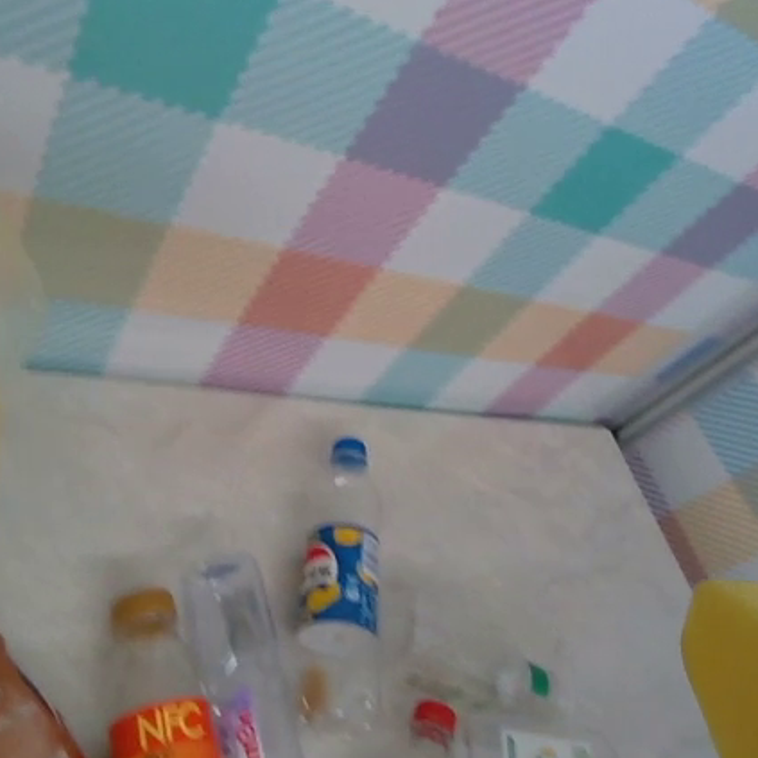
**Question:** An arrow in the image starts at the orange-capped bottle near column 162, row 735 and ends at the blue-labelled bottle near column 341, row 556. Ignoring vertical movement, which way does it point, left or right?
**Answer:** right

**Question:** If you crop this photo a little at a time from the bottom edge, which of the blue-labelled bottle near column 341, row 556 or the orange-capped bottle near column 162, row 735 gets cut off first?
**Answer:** the orange-capped bottle

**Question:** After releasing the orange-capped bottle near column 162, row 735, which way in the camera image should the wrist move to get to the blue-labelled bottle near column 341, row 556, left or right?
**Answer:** right

